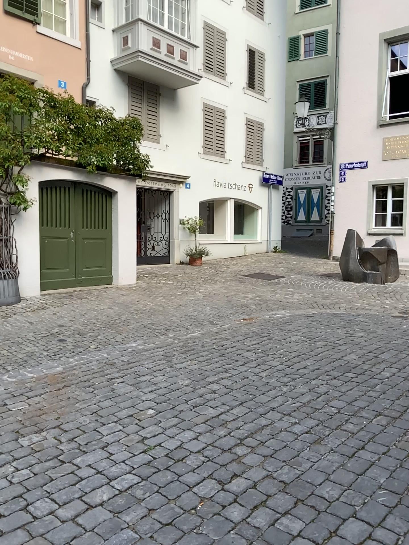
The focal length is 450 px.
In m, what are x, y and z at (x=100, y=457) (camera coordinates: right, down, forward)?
(-0.63, 1.12, 2.72)

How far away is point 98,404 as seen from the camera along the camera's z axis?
3.51m

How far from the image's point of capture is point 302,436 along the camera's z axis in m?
3.01

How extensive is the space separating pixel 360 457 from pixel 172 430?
1.21 m

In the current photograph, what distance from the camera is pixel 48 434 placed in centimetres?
302

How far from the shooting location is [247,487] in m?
2.42

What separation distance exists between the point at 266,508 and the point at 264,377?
6.40ft

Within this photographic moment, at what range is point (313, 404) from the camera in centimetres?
354

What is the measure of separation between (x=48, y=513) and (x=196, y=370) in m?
2.23

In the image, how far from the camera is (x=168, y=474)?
2.54 metres

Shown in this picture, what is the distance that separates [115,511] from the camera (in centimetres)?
223

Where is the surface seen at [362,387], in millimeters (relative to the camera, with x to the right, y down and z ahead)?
(1347, 1002, 3893)

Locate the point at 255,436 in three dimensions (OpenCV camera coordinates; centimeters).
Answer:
(33, 110, 301)

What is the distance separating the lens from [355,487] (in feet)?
7.98

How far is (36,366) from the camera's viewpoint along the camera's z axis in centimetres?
444
